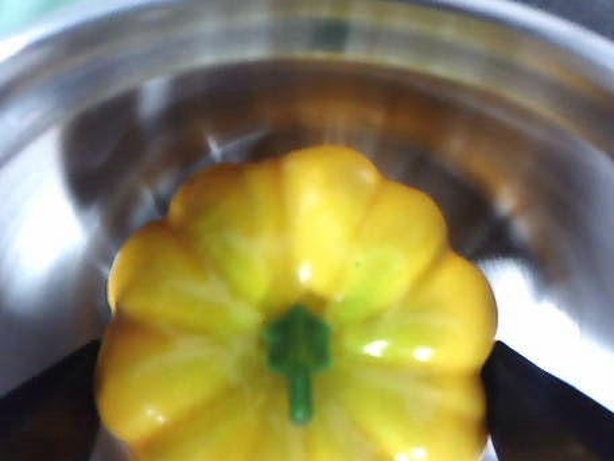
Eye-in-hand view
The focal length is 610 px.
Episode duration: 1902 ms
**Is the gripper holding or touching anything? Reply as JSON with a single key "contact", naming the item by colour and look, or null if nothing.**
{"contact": "yellow ribbed object with a green stem"}

**Which is farther away in this picture, point (387, 112) or the pumpkin at (300, 337)?**
point (387, 112)

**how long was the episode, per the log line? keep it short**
1902 ms

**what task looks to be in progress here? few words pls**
Picking or placing a toy vegetable at a metal bowl

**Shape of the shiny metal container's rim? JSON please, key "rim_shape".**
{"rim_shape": "round"}

